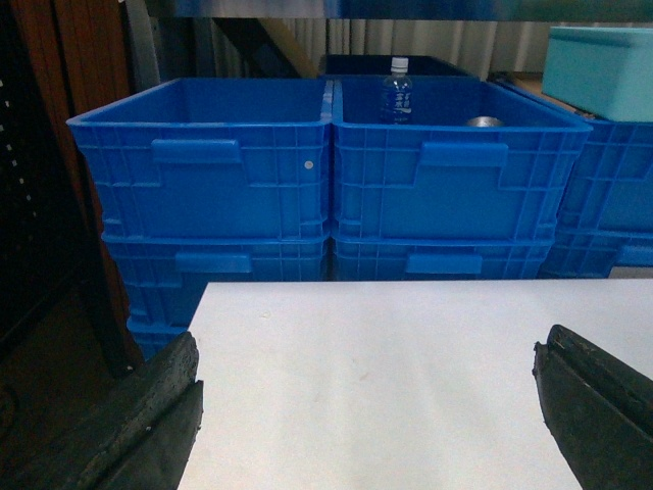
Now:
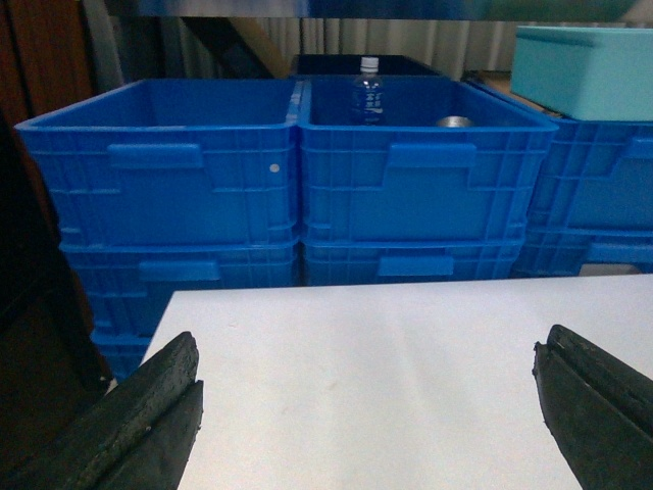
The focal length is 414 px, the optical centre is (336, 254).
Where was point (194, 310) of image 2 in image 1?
[226, 302]
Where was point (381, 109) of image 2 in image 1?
[409, 109]
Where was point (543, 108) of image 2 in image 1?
[576, 109]
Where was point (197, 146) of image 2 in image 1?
[236, 142]
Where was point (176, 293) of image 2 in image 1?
[209, 285]
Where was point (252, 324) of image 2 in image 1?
[283, 315]
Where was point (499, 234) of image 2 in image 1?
[528, 234]
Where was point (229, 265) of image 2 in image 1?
[260, 259]
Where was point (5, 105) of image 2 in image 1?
[49, 102]
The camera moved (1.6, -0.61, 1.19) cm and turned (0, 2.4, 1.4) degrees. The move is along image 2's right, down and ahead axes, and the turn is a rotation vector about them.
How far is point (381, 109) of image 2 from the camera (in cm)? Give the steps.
Same point in image 1: (409, 109)
Lens distortion: small
Corrected for the turn = (409, 109) rotated by (0, -2.4, -1.4) degrees = (388, 108)
Disparity in x = 388 − 381 = 7 px, too small to triangulate
Depth ≈ 79.3 cm
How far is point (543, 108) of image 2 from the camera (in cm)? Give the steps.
Same point in image 1: (576, 109)
Lens distortion: small
Corrected for the turn = (576, 109) rotated by (0, -2.4, -1.4) degrees = (550, 107)
Disparity in x = 550 − 543 = 7 px, too small to triangulate
Depth ≈ 59.2 cm
